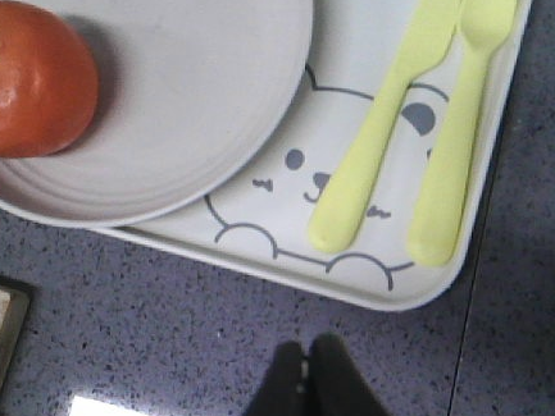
I want to know how far point (145, 12) is from the camera.
roughly 0.333 metres
I'm wondering how far point (372, 251) is from point (145, 12).
roughly 0.171 metres
Estimate how far from the lens point (480, 191) is.
roughly 0.274 metres
Could you tell me how far apart point (396, 338) and point (158, 355) really are?
roughly 0.112 metres
Can you tell how far point (201, 245) is from the camera?
roughly 0.301 metres
Give me the depth of point (396, 338).
roughly 0.282 metres
